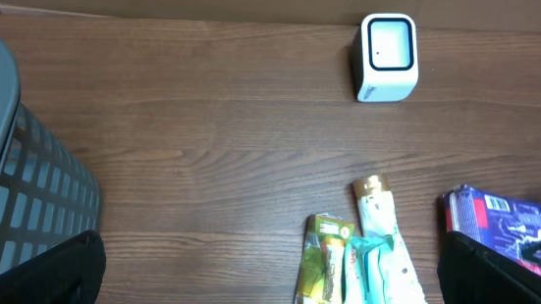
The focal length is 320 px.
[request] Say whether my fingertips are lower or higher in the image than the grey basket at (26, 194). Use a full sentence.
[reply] In the image, the fingertips appear lower than the grey basket at (26, 194).
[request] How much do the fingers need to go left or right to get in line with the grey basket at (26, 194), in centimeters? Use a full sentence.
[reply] To line the gripper up with the grey basket at (26, 194), it needs to move 19.9 cm left.
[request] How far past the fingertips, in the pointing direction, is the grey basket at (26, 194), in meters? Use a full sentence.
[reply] Measured along the approach axis, the fingertips are short of the grey basket at (26, 194) by 0.141 m.
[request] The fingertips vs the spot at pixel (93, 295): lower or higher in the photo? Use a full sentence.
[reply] In the photo, the fingertips appear higher than the spot at pixel (93, 295).
